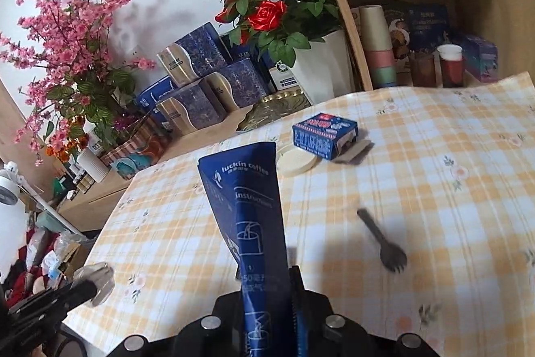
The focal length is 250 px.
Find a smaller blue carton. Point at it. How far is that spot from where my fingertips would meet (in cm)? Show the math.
Where the fingertips would meet: at (272, 282), depth ≈ 12.9 cm
Smaller blue carton: at (325, 136), depth ≈ 36.8 cm
Ahead = object depth - fingertip depth = 36.8 - 12.9 = 23.9 cm
Right of the fingertips ≈ 8.4 cm
Down from the fingertips ≈ -15.7 cm
Distance = √(ahead² + right² + down²) = √(23.9² + 8.4² + (-15.7)²) = 29.8 cm
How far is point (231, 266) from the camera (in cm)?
34.8
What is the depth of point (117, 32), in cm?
71.3
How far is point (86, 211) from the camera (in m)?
1.163
